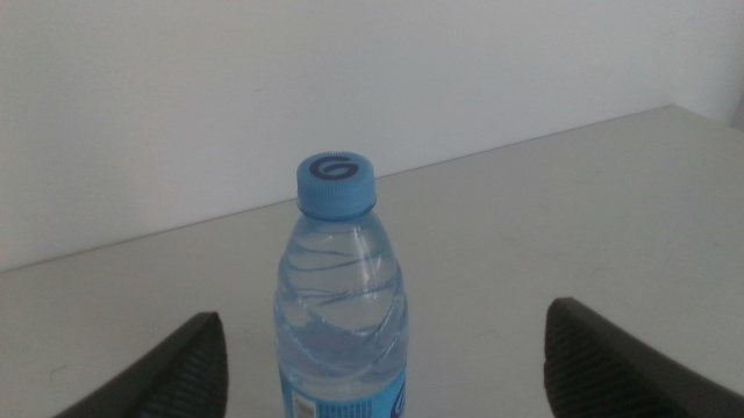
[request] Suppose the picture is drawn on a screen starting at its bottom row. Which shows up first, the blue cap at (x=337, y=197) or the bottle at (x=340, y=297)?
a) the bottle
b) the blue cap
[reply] a) the bottle
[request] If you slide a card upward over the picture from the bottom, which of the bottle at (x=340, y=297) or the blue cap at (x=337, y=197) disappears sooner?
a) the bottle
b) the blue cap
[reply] a) the bottle
